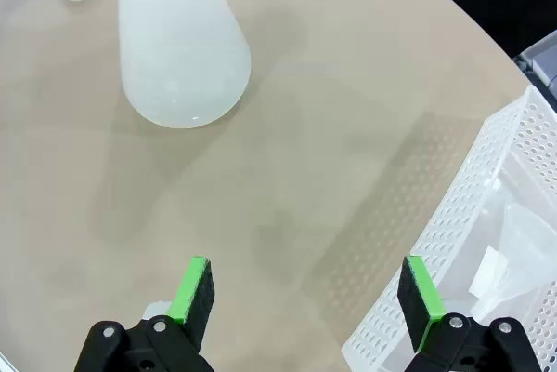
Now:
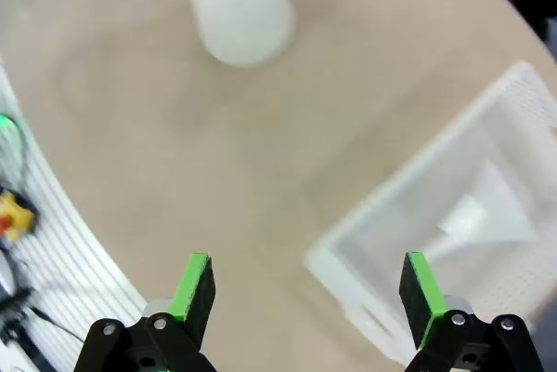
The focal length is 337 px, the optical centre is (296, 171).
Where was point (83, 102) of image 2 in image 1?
out of view
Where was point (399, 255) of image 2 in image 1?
hidden
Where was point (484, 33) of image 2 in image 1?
[470, 62]
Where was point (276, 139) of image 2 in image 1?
[253, 230]
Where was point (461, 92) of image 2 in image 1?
[463, 132]
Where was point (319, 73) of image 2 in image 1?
[299, 131]
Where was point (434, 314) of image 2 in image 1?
on the gripper
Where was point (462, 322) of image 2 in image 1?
on the gripper
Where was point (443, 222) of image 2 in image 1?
[468, 286]
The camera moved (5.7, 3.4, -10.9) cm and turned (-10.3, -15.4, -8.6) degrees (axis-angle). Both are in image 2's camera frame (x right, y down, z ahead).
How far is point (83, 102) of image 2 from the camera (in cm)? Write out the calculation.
Same point in image 1: out of view, so can't triangulate
Depth by eye ~ 39.2 cm
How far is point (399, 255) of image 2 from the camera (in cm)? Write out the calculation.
Same point in image 1: hidden, so can't triangulate
Depth by eye ~ 36.5 cm
